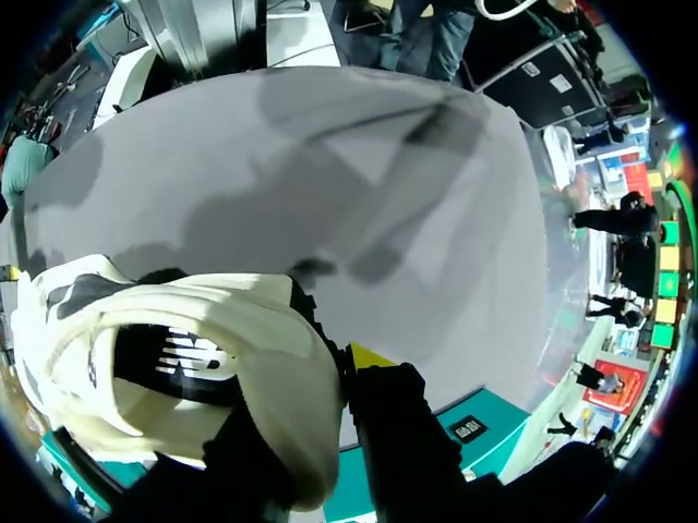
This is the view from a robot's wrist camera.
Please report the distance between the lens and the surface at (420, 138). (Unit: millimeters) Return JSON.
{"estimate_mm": 305}
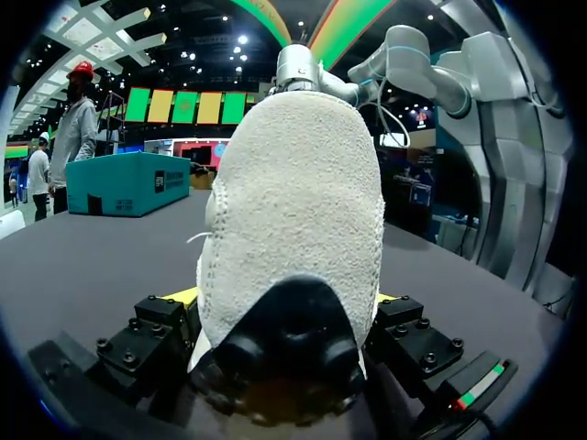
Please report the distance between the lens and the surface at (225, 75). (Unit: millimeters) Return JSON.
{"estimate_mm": 4265}
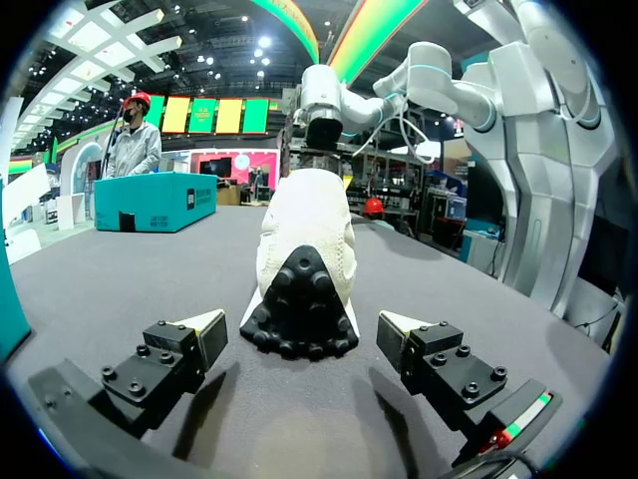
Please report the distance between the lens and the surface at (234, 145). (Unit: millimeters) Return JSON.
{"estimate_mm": 5955}
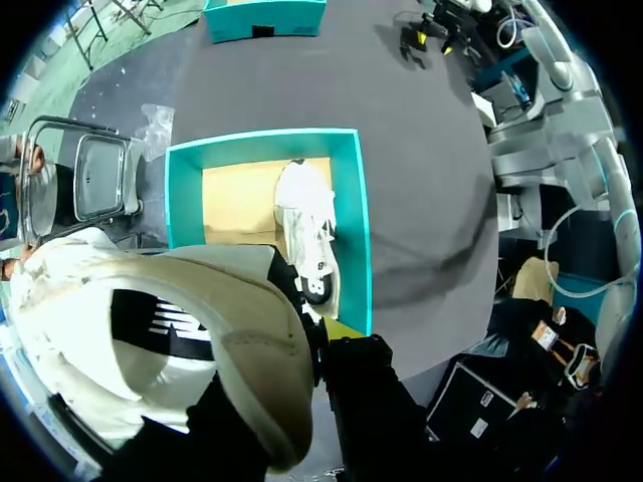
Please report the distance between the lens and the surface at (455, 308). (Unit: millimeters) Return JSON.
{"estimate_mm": 534}
